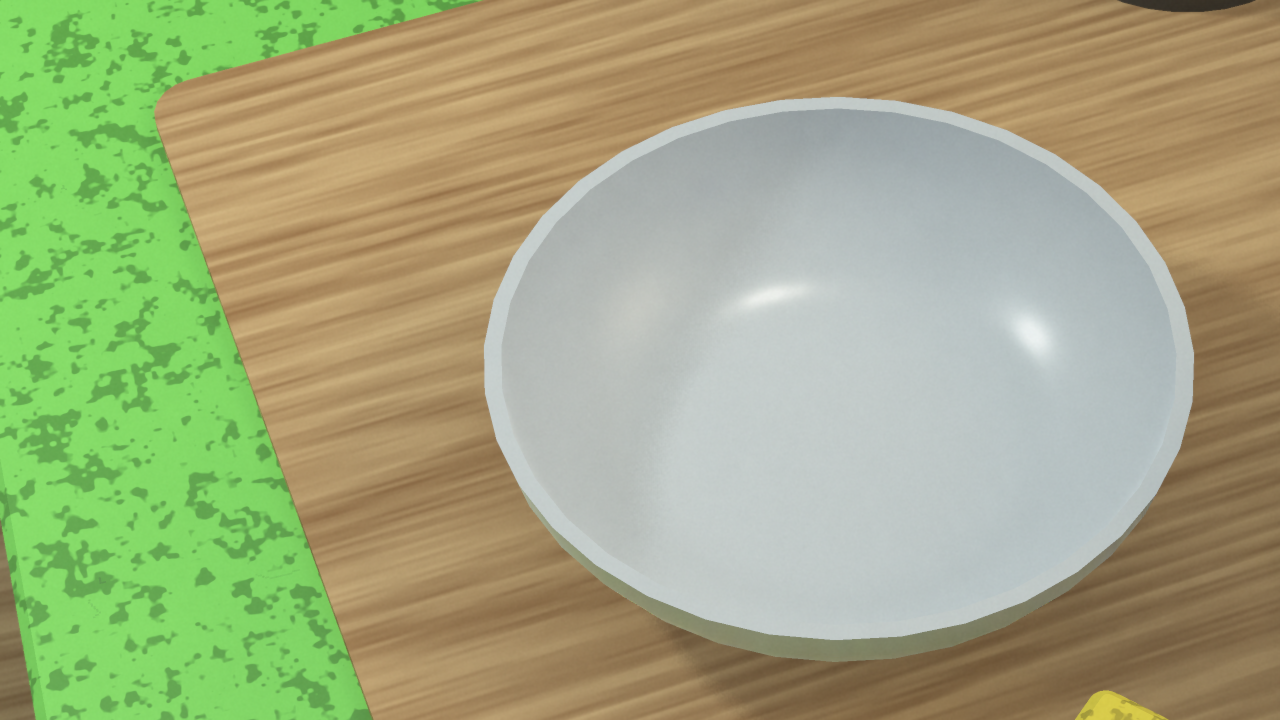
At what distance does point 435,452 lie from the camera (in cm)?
59.5

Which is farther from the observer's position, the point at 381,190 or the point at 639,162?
the point at 381,190

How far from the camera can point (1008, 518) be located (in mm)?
575

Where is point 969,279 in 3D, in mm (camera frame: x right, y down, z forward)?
(61, -15, 605)

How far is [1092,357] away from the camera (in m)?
0.59

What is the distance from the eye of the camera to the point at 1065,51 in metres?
0.66

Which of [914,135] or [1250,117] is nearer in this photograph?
[914,135]

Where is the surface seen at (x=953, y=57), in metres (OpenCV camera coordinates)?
(0.062, -0.060, 0.656)

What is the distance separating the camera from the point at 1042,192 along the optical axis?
0.60m

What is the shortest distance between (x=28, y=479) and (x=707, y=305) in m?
0.13

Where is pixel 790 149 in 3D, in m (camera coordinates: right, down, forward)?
(0.028, -0.039, 0.608)

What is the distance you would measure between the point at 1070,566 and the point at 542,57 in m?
0.18

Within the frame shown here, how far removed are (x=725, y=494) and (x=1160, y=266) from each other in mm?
86

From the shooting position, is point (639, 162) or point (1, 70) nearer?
point (639, 162)

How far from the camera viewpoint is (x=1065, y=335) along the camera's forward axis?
0.59 metres

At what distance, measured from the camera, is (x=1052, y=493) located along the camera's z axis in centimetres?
57.5

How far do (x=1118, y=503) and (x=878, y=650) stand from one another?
0.06 metres

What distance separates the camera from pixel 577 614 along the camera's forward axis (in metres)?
0.57

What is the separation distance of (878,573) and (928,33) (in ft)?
0.45

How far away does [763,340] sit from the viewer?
604 mm

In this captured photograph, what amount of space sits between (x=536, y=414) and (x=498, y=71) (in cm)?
10.6
